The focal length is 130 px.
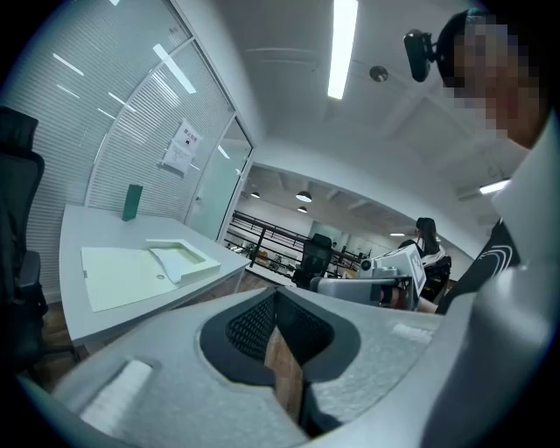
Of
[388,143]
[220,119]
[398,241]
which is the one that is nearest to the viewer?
[220,119]

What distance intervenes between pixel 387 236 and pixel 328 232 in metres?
2.50

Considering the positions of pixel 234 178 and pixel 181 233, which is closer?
pixel 181 233

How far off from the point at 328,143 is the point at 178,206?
295.3 centimetres

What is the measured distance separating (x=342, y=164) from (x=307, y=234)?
2.82 metres

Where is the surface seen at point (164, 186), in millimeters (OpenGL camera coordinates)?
(-1153, 373, -1072)

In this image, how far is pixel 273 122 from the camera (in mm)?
2636

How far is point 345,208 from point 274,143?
11.361 ft

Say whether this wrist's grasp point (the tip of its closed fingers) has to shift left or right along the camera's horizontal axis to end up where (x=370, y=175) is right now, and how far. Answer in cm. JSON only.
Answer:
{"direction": "right", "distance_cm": 192.7}

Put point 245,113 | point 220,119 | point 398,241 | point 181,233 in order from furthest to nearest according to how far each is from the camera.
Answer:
point 398,241
point 245,113
point 220,119
point 181,233

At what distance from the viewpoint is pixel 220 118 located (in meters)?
1.37

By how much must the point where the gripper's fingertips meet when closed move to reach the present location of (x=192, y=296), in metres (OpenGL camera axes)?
(-0.351, -0.241, -0.331)

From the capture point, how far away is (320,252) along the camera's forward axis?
207.4 cm

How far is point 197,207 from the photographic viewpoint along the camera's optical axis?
5.610 feet

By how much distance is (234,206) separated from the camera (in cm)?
254.1

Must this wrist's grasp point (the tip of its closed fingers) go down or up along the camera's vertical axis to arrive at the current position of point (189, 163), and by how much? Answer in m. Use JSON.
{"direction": "up", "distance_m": 0.737}

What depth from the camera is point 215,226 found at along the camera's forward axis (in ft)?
7.62

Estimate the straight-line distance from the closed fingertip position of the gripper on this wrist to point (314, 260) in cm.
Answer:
210.7

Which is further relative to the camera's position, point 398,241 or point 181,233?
point 398,241

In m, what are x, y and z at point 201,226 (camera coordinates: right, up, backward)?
(-1.225, -0.044, -1.959)

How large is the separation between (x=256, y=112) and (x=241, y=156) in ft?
2.85

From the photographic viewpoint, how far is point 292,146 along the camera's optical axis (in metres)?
2.57

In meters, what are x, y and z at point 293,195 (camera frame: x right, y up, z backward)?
(0.574, 1.025, -4.753)

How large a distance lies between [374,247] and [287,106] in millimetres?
5388

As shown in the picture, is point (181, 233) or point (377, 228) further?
point (377, 228)

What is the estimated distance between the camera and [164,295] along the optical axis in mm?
337

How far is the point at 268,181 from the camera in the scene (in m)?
4.91
